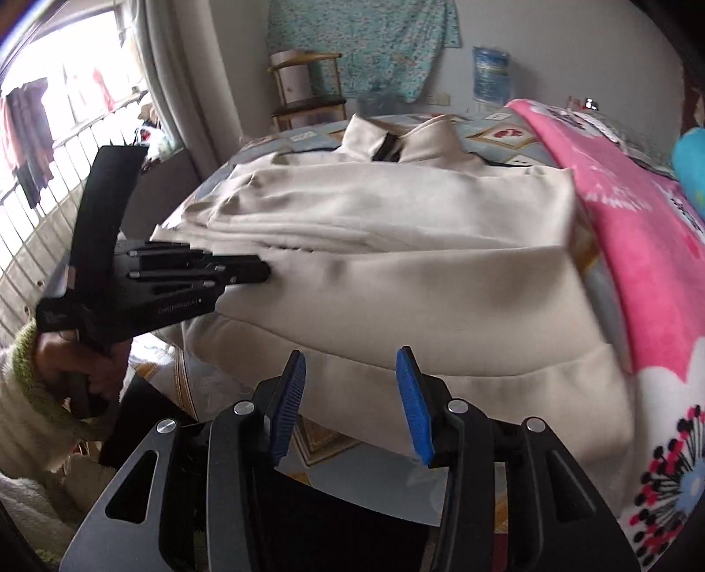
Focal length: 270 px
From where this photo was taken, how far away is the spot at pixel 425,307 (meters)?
Looks like 0.171 m.

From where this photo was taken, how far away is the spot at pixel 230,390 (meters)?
Looks like 0.169 m.

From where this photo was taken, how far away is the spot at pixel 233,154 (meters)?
Looks like 1.584 m.

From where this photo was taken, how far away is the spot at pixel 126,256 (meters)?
Looks like 0.144 m.

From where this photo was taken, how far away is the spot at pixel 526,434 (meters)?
Looks like 0.059 m.

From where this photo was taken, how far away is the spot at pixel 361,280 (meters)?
Looks like 0.197 m.

